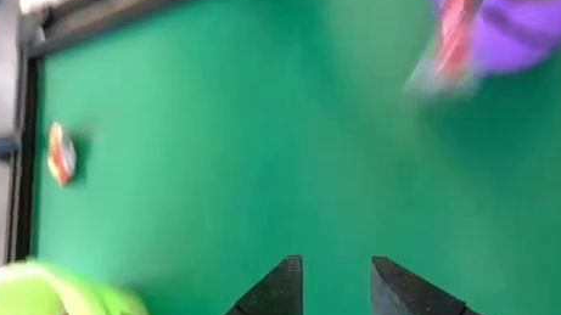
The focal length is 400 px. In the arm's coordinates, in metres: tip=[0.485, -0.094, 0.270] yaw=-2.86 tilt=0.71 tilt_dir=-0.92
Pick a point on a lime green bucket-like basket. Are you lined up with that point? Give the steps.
Lime green bucket-like basket: at (32, 291)
Going straight down, the gripper lands at: (403, 311)
Offset right in the image ≈ -0.351 m
Offset up in the image ≈ 0.019 m
Image right, in the arm's axes = (cos(yaw), sin(yaw)) = (cos(-2.86), sin(-2.86)) = (-0.961, -0.278)
Image up, in the arm's axes = (-sin(yaw), cos(yaw)) = (0.278, -0.961)
Move = offset right * image right + offset up * image up = -0.351 * (-0.961, -0.278) + 0.019 * (0.278, -0.961) = (0.343, 0.079) m
Goal = tip + move = (0.485, -0.094) + (0.343, 0.079) = (0.828, -0.015) m
Length of the move = sqrt(0.343^2 + 0.079^2) = 0.352 m
Lined up (within 0.02 m)? 0.352 >= 0.02, so no
